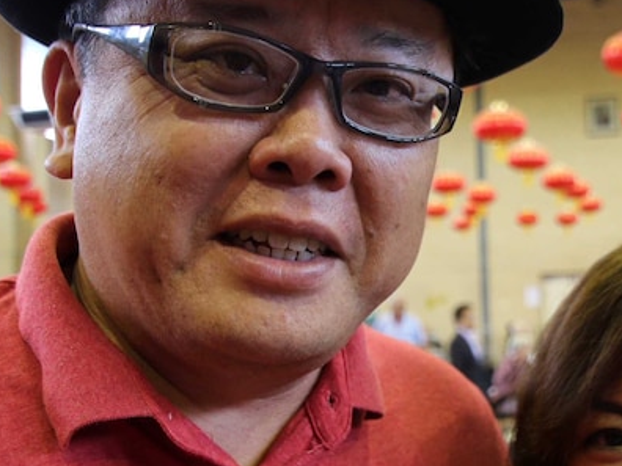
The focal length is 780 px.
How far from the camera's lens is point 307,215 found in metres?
0.77

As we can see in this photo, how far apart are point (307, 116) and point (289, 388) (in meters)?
0.33

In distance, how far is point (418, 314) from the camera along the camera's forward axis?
14038 millimetres

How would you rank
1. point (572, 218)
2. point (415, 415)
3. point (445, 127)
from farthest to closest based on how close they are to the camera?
point (572, 218)
point (415, 415)
point (445, 127)

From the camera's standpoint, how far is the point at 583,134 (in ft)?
45.2

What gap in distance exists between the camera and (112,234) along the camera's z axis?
816 millimetres

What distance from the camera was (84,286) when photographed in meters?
0.96

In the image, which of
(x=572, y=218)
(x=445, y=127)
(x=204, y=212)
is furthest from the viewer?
(x=572, y=218)

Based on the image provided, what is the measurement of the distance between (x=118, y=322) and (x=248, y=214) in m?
0.23

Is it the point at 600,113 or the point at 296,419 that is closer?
the point at 296,419

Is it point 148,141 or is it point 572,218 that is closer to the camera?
point 148,141

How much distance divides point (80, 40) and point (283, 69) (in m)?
0.25

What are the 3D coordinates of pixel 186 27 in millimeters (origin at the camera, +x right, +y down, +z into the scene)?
(-114, -195, 783)

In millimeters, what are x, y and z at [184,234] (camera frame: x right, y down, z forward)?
(-115, 2, 769)

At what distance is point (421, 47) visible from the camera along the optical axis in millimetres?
855

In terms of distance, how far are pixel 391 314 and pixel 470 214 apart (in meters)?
2.69

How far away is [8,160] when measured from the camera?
30.4ft

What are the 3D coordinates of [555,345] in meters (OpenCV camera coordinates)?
(0.35, 0.16, 1.10)

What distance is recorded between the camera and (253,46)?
2.55 ft

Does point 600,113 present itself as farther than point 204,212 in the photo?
Yes

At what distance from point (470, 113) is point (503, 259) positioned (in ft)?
9.07

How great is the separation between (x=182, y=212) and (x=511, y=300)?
13.4 m

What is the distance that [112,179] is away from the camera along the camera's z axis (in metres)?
0.80
